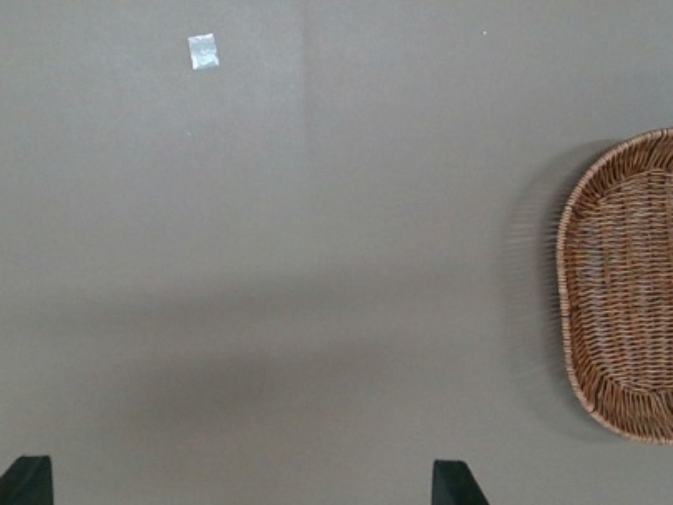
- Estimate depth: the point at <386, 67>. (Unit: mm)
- The depth of the point at <386, 67> is 596 millimetres.
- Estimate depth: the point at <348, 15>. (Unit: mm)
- The depth of the point at <348, 15> is 584 millimetres.
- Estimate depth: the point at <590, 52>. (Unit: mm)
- The depth of the point at <590, 52> is 620 millimetres.
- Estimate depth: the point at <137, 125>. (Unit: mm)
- The depth of the point at <137, 125> is 573 millimetres.
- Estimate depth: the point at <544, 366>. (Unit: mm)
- The depth of the point at <544, 366> is 654 millimetres.
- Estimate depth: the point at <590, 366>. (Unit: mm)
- The depth of the point at <590, 366> is 651 millimetres.
